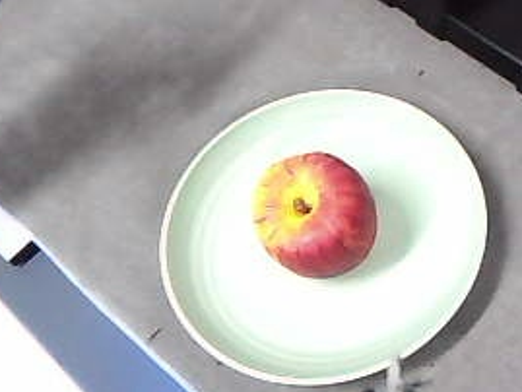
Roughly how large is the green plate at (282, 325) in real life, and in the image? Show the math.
Physical span ≈ 19.8 cm
Edges: (209, 350), (437, 123)
Span in pixels = √((437 - 209)² + (350 - 123)²) = 322 px
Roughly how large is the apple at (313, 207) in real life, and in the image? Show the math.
Physical span ≈ 7.0 cm
Edges: (302, 154), (327, 275)
Span in pixels = √((327 - 302)² + (275 - 154)²) = 124 px
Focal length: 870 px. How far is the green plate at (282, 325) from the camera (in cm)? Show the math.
Distance from the camera = focal length · physical span / span in pixels = 870 · 19.8 / 322 = 53.5 cm
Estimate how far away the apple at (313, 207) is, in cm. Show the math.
Distance from the camera = focal length · physical span / span in pixels = 870 · 7.0 / 124 = 49.1 cm
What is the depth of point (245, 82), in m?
0.606
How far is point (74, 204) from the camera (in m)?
0.578
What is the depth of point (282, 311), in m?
0.520
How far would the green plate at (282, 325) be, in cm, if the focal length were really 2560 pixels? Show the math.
Distance from the camera = focal length · physical span / span in pixels = 2560 · 19.8 / 322 = 157.4 cm
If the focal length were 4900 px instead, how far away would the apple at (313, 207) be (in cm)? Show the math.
Distance from the camera = focal length · physical span / span in pixels = 4900 · 7.0 / 124 = 276.6 cm
